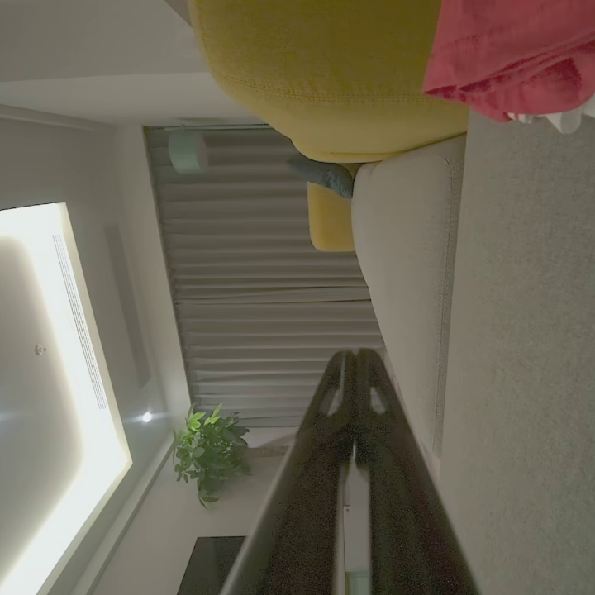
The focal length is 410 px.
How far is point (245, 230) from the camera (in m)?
3.70
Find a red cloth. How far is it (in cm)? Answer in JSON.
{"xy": [518, 60], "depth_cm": 13.8}
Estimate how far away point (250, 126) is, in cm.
336.8
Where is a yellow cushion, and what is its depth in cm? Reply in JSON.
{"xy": [327, 205], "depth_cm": 271.7}
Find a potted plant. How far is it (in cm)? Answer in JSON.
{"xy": [209, 443], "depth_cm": 355.3}
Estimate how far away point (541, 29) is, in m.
0.13
